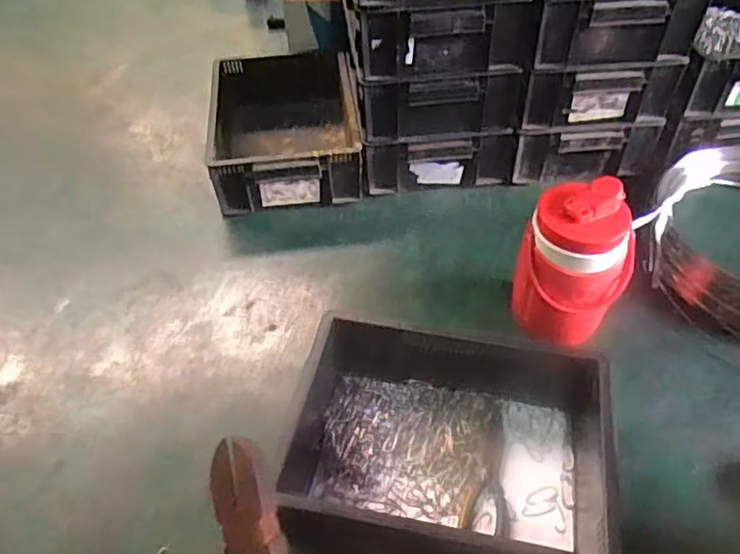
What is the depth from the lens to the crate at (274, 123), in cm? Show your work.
Opposite edges: (284, 54), (284, 207)
Real size across the view ≈ 28.1 cm
Apparent size = 207 − 54 = 153 px
Focal length ≈ 630 px
Distance = focal length × real size ÷ apparent size = 630 × 28.1 ÷ 153 = 115.7 cm
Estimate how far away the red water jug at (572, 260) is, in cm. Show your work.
Opposite edges: (606, 175), (557, 344)
Real size across the view ≈ 22.4 cm
Apparent size = √((606 − 557)² + (344 − 175)²) = 176 px
Distance = focal length × real size ÷ apparent size = 630 × 22.4 ÷ 176 = 80.2 cm
